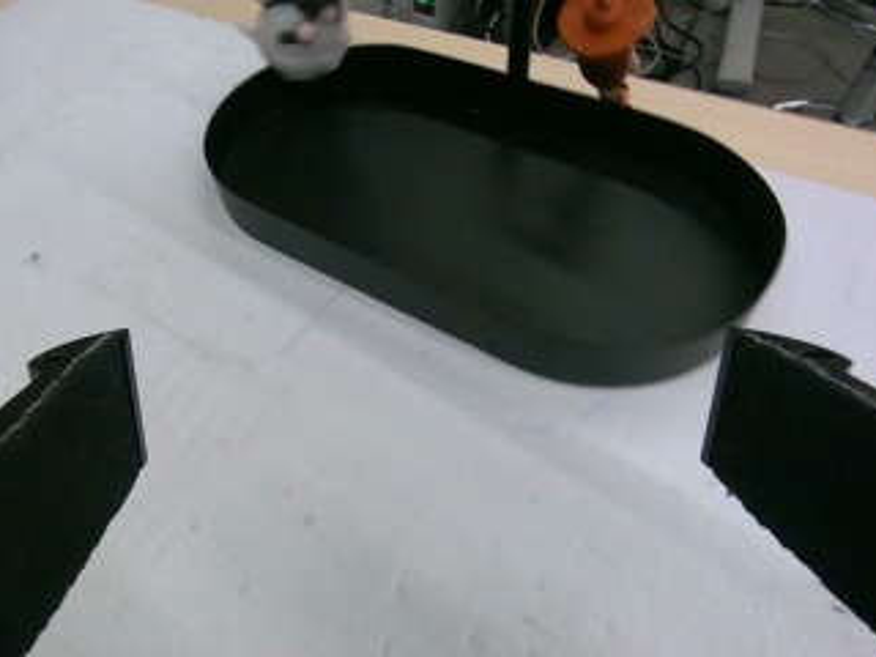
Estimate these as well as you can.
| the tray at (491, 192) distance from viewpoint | 31.9 cm |
